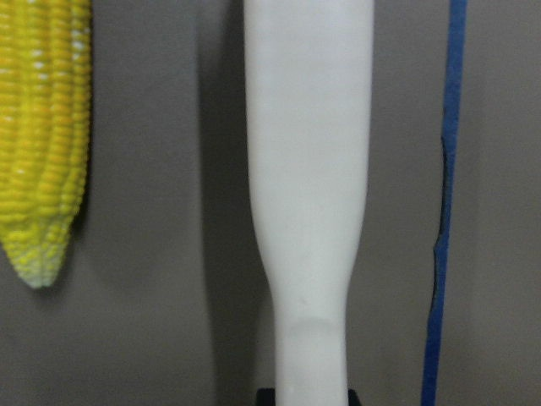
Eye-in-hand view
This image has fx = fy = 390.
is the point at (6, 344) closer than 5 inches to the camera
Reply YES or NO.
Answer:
NO
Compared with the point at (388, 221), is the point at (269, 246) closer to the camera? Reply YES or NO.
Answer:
YES
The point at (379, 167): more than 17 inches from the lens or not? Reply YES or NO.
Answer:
NO
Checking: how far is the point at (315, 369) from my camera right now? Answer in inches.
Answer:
4.5 inches
